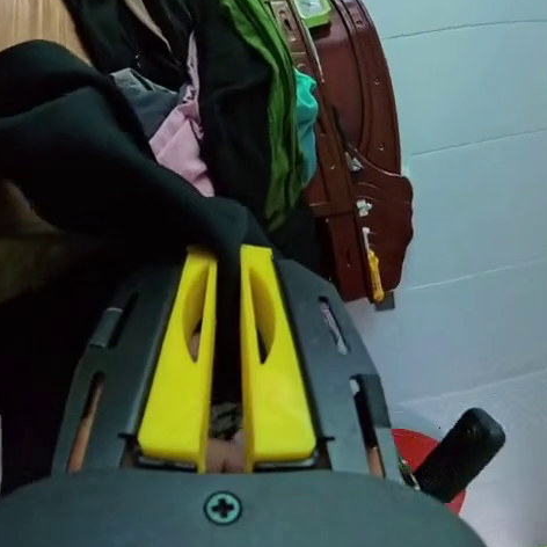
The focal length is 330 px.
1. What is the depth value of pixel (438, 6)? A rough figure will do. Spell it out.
One hundred twenty-five centimetres
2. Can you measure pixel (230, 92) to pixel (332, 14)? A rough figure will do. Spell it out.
One hundred twenty-six centimetres
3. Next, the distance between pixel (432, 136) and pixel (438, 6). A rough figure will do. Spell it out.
Seventy-four centimetres
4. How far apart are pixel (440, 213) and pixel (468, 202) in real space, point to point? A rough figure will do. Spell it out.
Sixteen centimetres
